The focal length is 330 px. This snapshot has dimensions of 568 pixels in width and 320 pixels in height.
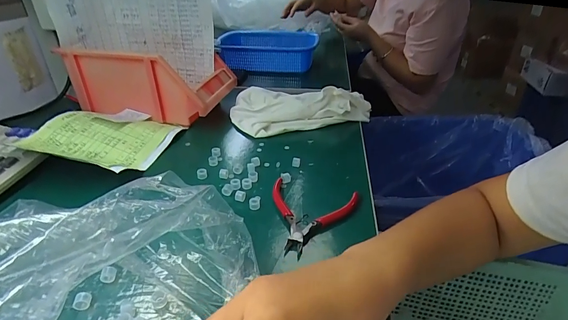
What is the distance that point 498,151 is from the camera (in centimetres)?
94.0

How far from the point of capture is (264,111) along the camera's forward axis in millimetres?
553

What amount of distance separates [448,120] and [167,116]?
2.614 ft

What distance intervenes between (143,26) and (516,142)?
916 millimetres

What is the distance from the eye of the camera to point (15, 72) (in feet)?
1.82

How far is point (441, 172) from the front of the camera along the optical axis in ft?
3.25

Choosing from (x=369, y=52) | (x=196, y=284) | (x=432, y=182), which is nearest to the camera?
(x=196, y=284)

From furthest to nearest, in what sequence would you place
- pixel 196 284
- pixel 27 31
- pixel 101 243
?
pixel 27 31 > pixel 196 284 > pixel 101 243

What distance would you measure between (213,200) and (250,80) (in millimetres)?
525

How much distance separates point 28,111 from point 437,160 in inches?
39.61

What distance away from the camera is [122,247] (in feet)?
0.82

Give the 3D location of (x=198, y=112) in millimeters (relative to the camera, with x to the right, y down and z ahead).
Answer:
(-132, -74, 507)

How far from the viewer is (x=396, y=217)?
623 mm

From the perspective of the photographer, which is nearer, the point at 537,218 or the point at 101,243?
the point at 101,243

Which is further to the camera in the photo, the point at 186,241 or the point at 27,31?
the point at 27,31

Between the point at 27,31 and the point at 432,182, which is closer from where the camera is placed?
the point at 27,31

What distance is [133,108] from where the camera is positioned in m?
0.54

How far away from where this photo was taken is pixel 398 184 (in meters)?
0.99

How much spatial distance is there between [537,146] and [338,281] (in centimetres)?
83.9

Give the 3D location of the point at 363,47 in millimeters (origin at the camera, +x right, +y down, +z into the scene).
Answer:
(281, -398, 1159)

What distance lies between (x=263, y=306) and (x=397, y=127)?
0.86 metres

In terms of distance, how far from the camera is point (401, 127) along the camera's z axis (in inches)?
37.52

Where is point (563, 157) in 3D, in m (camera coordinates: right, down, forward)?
(0.226, -0.002, 0.264)
